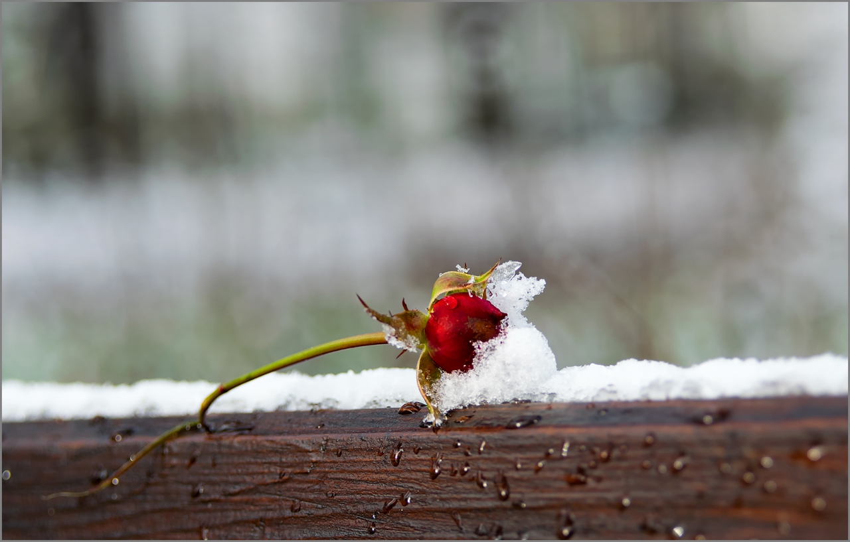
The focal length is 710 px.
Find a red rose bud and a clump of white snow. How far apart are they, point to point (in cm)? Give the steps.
Red rose bud: pixel (460, 330), depth ≈ 17.1 cm
Clump of white snow: pixel (503, 351), depth ≈ 17.3 cm
Difference across the image ≈ 1.2 cm
Depth difference = 17.3 − 17.1 = 0.2 cm
Distance = √(difference across the image² + depth difference²) = √(1.2² + 0.2²) = 1.2 cm
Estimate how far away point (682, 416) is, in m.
0.147
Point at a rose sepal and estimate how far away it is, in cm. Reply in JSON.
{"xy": [461, 284], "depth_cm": 18.2}
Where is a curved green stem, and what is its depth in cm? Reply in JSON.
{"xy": [225, 388], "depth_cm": 18.3}
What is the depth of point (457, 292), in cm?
17.9
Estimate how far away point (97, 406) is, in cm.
22.9
